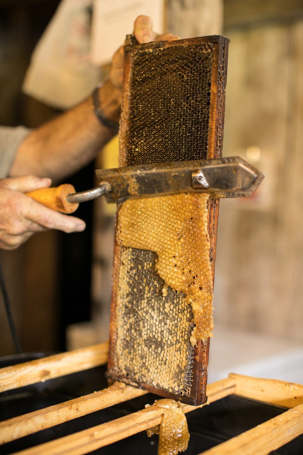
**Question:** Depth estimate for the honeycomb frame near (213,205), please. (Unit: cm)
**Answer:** 78.6 cm

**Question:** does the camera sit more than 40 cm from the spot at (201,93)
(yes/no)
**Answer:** Yes

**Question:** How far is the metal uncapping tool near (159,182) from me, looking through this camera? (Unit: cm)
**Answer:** 80.4 cm

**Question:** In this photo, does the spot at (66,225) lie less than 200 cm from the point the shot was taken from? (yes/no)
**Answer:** Yes

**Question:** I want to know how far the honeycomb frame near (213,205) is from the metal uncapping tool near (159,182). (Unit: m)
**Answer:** 0.075 m

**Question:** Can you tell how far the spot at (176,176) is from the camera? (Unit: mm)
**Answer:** 782 mm

